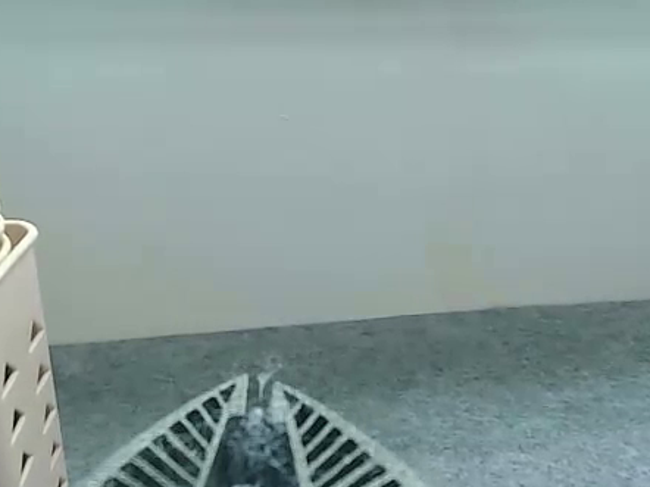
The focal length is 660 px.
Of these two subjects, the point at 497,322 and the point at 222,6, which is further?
the point at 497,322

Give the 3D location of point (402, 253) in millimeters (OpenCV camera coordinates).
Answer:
(58, 8, 499)

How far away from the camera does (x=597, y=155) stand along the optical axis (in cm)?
49.9

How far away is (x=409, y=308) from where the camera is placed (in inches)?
20.40

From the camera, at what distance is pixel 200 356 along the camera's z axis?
0.46m

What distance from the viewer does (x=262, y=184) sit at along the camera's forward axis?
45.7 centimetres

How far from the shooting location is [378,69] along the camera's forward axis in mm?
443

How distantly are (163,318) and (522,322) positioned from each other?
0.887 feet

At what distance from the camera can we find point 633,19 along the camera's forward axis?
464 mm

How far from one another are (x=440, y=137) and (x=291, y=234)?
12.5 centimetres

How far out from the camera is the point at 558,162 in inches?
19.53

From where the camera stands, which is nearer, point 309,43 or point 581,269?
point 309,43

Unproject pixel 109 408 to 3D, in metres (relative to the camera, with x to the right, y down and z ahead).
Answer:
(-0.131, 0.100, 0.395)

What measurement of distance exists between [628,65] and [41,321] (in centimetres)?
42.6

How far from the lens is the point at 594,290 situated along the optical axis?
0.55m

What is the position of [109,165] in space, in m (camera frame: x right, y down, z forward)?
(-0.141, -0.051, 0.432)

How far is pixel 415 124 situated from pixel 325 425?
1.204 feet

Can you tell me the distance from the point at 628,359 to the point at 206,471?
1.383ft

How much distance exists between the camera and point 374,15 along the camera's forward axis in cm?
42.8

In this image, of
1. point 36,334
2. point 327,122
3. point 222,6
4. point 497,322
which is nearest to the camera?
point 36,334

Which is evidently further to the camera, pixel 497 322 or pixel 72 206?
pixel 497 322

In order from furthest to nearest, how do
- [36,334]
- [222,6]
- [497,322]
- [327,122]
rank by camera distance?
[497,322]
[327,122]
[222,6]
[36,334]

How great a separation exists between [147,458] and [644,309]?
20.16 inches
